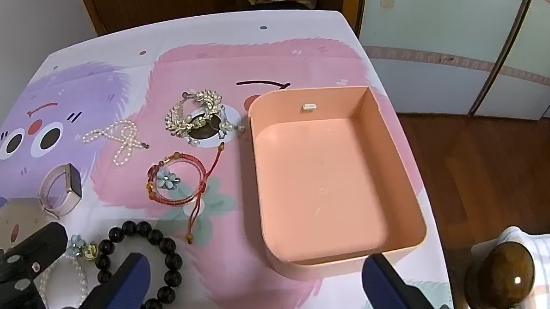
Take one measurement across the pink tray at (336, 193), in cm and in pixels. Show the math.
Physical size ≈ 13.7 cm
Opposite edges: (258, 191), (403, 165)
Size in pixels = √((403 - 258)² + (191 - 165)²) = 147 px
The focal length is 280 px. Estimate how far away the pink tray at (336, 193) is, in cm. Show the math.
Distance from the camera = focal length · physical size / size in pixels = 280 · 13.7 / 147 = 26.1 cm
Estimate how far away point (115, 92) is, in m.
0.379
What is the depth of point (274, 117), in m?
0.303
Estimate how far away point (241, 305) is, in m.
0.214
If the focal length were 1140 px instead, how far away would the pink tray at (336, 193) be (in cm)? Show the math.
Distance from the camera = focal length · physical size / size in pixels = 1140 · 13.7 / 147 = 106.2 cm
